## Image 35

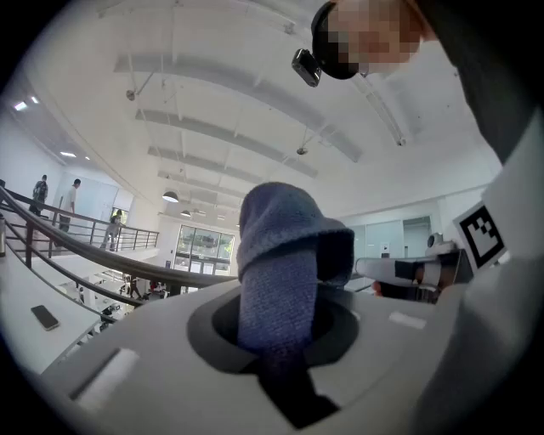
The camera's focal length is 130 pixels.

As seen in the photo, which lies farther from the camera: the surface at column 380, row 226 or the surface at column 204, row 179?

the surface at column 204, row 179

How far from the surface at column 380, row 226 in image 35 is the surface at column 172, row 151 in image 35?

roughly 5.59 metres

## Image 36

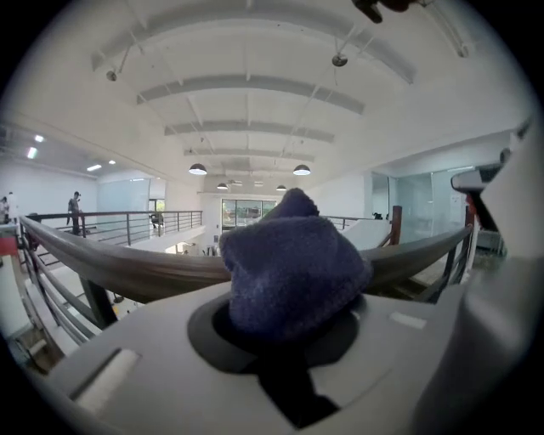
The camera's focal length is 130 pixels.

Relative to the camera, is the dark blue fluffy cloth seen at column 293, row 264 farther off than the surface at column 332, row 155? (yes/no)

no

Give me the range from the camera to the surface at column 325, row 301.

roughly 0.10 metres

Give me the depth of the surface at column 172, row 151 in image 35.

roughly 2.54 metres

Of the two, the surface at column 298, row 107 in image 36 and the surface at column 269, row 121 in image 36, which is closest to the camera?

the surface at column 298, row 107 in image 36

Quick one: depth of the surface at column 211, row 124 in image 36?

roughly 2.36 metres

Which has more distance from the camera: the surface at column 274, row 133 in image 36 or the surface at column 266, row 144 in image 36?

the surface at column 266, row 144 in image 36

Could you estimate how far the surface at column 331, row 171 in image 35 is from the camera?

roughly 2.64 metres

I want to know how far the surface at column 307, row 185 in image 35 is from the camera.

roughly 3.32 metres

